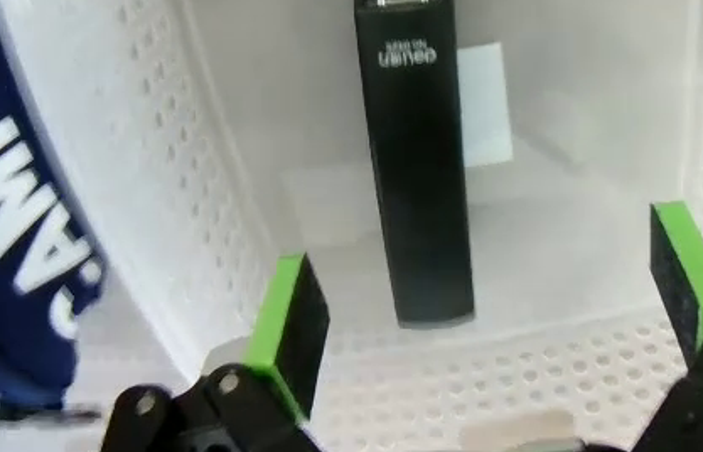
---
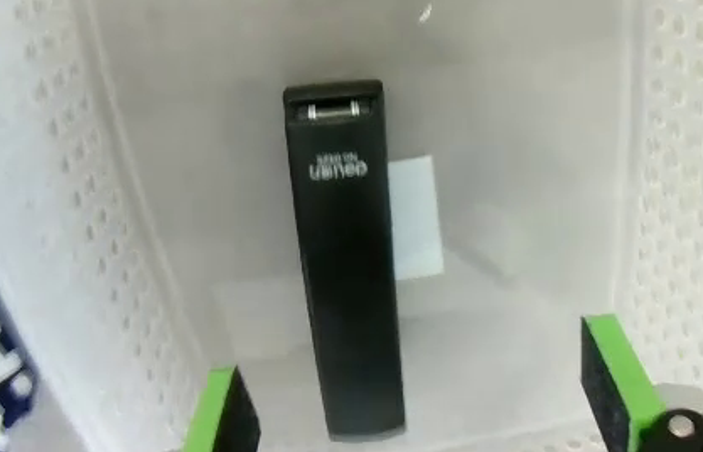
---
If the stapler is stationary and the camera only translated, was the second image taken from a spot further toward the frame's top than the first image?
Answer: yes
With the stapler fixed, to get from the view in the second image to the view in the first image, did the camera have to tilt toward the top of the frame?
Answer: no
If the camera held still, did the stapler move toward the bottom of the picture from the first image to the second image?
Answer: yes
